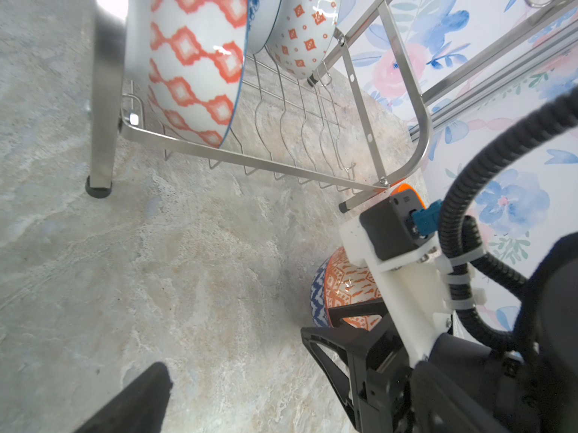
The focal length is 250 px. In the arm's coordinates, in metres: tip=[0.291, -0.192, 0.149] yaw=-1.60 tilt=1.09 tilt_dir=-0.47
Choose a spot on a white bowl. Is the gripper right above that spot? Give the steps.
White bowl: at (301, 38)
Where the gripper would land: (177, 367)
Gap right in the image: about 0.035 m
Gap up in the image: about 0.281 m
Image right, in the arm's axes = (cos(yaw), sin(yaw)) = (cos(-1.60), sin(-1.60)) = (-0.029, -1.000)
Image up, in the arm's axes = (-sin(yaw), cos(yaw)) = (1.000, -0.029)
Move = gap right * image right + gap up * image up = 0.035 * (-0.029, -1.000) + 0.281 * (1.000, -0.029) = (0.280, -0.043) m
Target = tip + move = (0.291, -0.192) + (0.280, -0.043) = (0.571, -0.235) m
Distance to move = sqrt(0.280^2 + (-0.043)^2) = 0.283 m
Lined up (within 0.02 m)? 0.283 >= 0.02, so no
